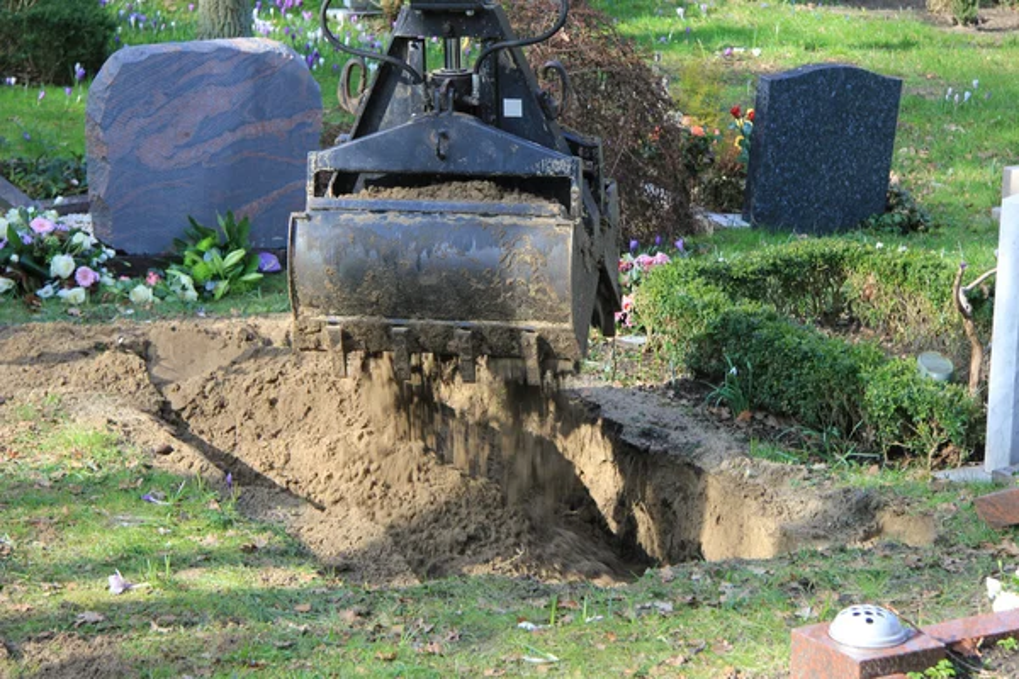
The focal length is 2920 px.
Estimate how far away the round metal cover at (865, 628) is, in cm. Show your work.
Edges: (828, 629), (911, 629)
True size ≈ 21.9 cm
Size in the image = 911 − 828 = 83 px
Depth = focal length × true size / size in the image = 2920 × 21.9 / 83 = 770.5 cm
